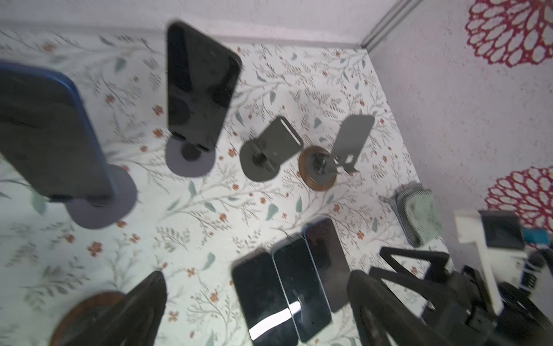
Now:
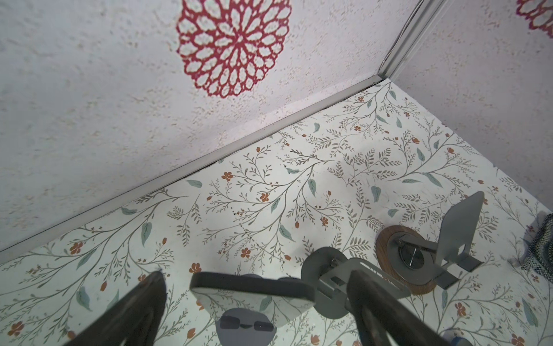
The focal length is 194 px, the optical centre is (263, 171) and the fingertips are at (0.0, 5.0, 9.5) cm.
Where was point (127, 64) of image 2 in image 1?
out of view
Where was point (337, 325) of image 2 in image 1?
[254, 185]
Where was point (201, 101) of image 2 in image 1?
out of view
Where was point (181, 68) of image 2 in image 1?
out of view
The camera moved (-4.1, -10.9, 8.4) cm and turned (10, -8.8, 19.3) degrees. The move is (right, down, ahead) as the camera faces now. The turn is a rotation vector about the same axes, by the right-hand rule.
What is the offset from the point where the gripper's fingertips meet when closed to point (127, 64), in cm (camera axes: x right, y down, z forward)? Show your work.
Same point in image 1: out of view, so can't triangulate
Depth by eye: about 19.9 cm
Right of the camera: about -13.9 cm
Down from the camera: about -10.3 cm
Offset = (right, down, depth) - fingertips = (-13.9, -10.3, 19.9) - (0.0, 5.0, 9.5) = (-13.9, -15.3, 10.4) cm
Between the fingers? no
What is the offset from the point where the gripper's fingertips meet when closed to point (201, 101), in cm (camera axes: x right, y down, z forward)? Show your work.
Same point in image 1: out of view, so can't triangulate
Depth by eye: about 28.6 cm
Right of the camera: about -9.1 cm
Down from the camera: about -9.6 cm
Offset = (right, down, depth) - fingertips = (-9.1, -9.6, 28.6) - (0.0, 5.0, 9.5) = (-9.1, -14.6, 19.1) cm
Between the fingers? no
